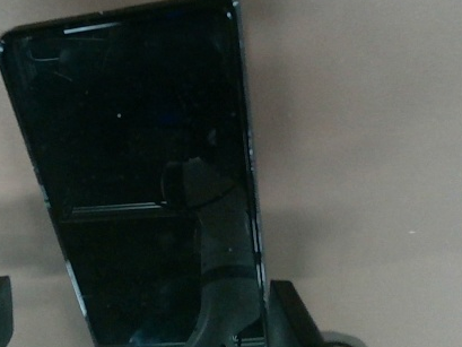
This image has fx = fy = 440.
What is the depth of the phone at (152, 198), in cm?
14.5
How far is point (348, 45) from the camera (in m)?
0.135
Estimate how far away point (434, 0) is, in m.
0.129
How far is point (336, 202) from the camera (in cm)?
16.1
